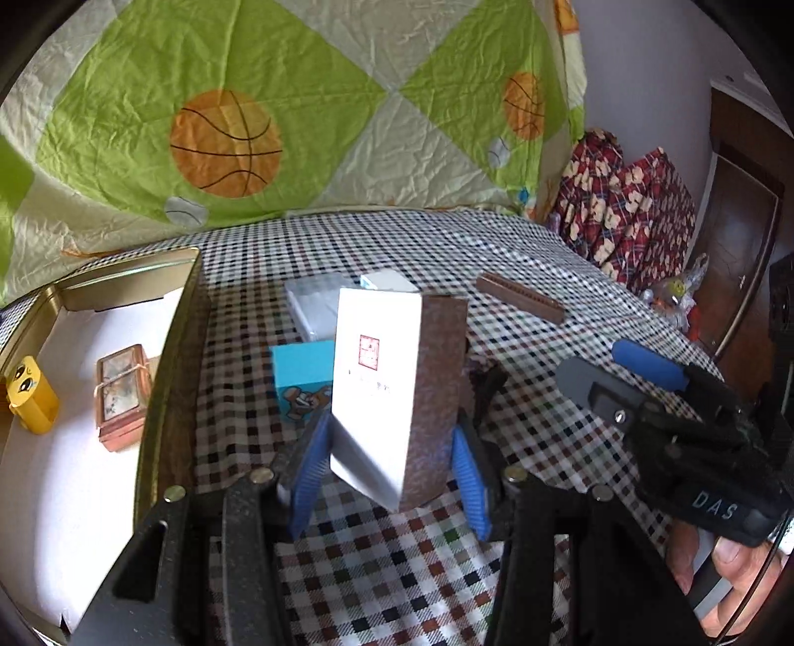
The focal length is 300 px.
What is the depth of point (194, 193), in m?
0.314
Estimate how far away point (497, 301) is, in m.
0.299
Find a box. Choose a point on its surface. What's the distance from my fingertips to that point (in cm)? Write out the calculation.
Where the fingertips would meet: pixel (387, 418), depth: about 13.1 cm
Box: pixel (401, 346), depth: about 8.7 cm
Ahead = object depth - fingertip depth = 8.7 - 13.1 = -4.4 cm
Right of the fingertips: about 0.4 cm
Down from the fingertips: about -3.3 cm
Distance = sqrt(ahead^2 + right^2 + down^2) = sqrt((-4.4)^2 + 0.4^2 + (-3.3)^2) = 5.5 cm
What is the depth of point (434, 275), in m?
0.320
